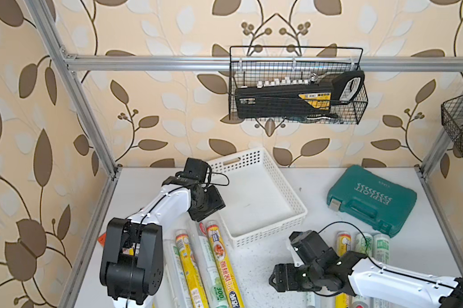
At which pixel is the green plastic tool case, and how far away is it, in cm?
(373, 201), 107.3 cm
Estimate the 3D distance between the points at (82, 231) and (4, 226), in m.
0.36
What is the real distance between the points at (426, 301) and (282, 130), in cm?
76.2
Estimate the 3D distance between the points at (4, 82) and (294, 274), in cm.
79.5
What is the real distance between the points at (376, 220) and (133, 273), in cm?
75.5
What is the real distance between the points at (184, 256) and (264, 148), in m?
0.48
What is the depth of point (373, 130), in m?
1.13
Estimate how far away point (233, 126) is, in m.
1.13
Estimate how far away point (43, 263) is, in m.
0.88
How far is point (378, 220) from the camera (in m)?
1.02
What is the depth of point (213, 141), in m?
1.17
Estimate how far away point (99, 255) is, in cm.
100.0
